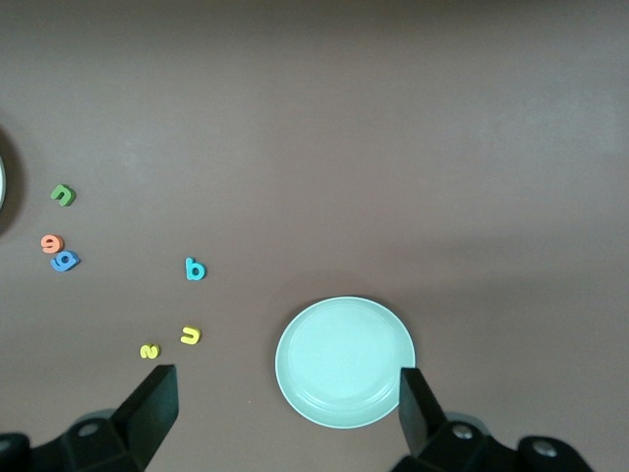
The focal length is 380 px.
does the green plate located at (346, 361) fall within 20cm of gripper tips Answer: No.
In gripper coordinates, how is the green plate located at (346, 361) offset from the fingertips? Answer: Right by 5.8cm, down by 16.8cm, forward by 37.9cm.
